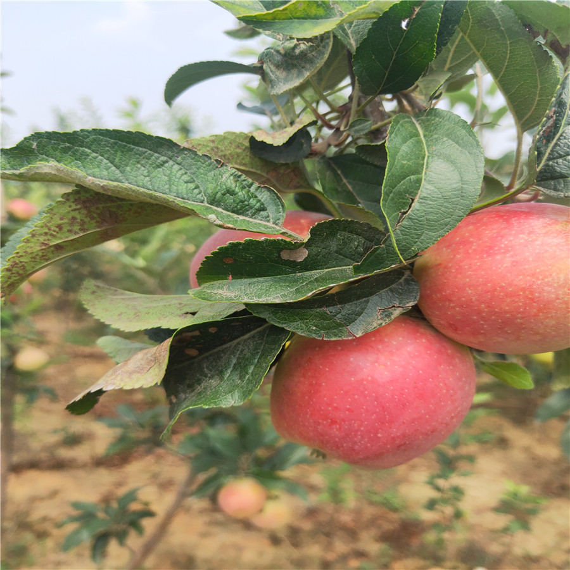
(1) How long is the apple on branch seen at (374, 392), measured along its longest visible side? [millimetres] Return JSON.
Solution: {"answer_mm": 78}
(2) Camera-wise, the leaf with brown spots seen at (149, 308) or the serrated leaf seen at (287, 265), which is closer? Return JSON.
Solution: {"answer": "serrated leaf"}
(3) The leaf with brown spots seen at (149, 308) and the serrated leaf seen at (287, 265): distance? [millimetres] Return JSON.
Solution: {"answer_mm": 66}
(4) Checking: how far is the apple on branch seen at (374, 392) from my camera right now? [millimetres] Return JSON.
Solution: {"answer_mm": 270}
